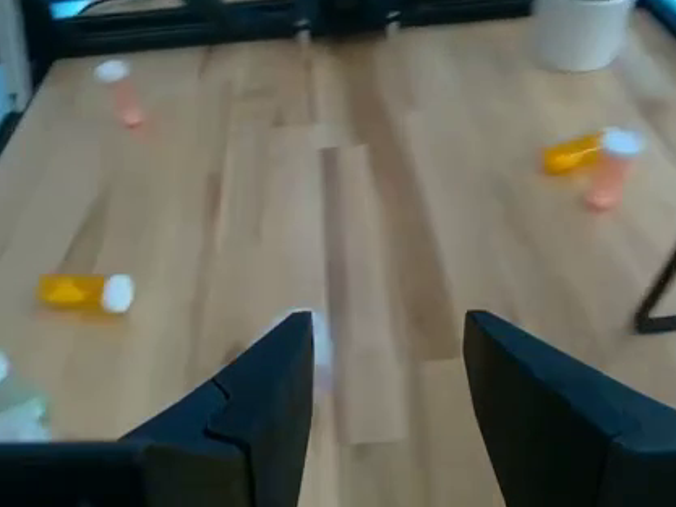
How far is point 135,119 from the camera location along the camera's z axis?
53.8 centimetres

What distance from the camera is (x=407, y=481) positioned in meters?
0.299

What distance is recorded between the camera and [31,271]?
0.420m

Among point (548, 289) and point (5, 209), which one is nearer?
point (548, 289)

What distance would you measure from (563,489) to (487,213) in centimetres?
37.6

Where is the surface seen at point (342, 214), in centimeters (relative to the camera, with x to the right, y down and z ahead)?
(0.4, -3.3, 43.8)

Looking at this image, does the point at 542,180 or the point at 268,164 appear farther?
the point at 268,164

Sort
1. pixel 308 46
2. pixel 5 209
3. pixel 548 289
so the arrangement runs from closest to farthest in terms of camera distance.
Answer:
pixel 548 289
pixel 5 209
pixel 308 46

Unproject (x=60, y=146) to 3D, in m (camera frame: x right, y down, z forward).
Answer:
(-0.277, -0.107, 0.526)

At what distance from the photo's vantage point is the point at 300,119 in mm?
528

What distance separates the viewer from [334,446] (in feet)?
1.033

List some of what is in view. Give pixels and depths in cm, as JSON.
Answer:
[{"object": "pink bottle", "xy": [603, 190], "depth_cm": 41.0}]

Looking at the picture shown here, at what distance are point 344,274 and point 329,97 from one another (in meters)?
0.235

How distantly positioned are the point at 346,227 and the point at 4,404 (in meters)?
0.258

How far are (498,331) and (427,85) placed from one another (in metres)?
0.501

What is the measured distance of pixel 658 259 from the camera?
385mm

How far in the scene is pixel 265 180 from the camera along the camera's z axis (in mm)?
472

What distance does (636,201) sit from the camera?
1.391 feet
